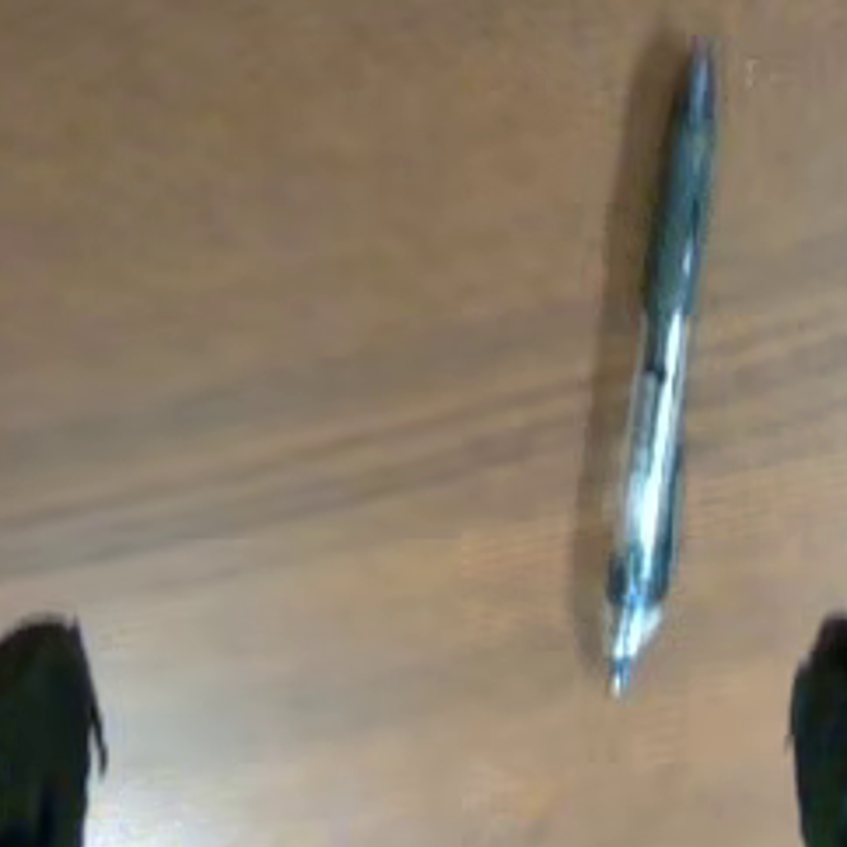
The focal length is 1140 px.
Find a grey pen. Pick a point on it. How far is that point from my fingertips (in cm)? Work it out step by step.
Where the fingertips would meet: pixel (454, 678), depth ≈ 9.5 cm
Grey pen: pixel (645, 537), depth ≈ 25.8 cm
Forward = object depth - fingertip depth = 25.8 - 9.5 = 16.3 cm
Right of the fingertips ≈ 4.2 cm
Down from the fingertips ≈ 2.6 cm
Distance = √(forward² + right² + down²) = √(16.3² + 4.2² + 2.6²) = 17.0 cm
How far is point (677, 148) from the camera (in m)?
0.25
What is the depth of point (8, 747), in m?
0.08
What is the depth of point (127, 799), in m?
0.27
